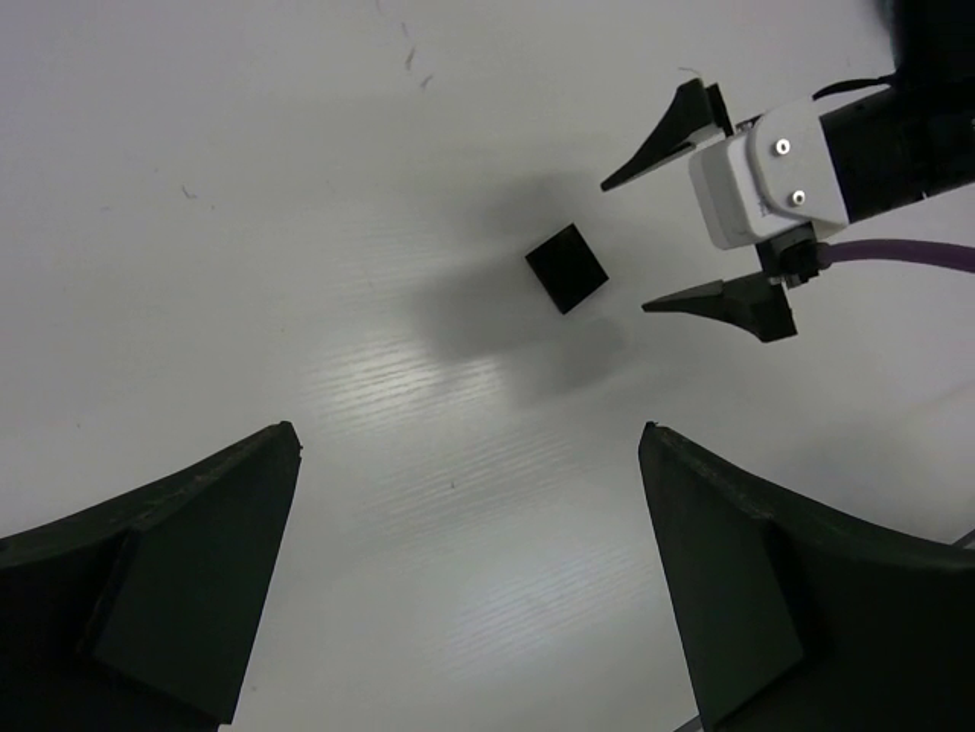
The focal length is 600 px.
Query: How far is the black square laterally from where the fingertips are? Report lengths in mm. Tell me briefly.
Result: Maybe 62 mm to the right.
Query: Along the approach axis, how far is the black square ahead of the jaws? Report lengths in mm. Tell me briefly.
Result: Approx. 235 mm.
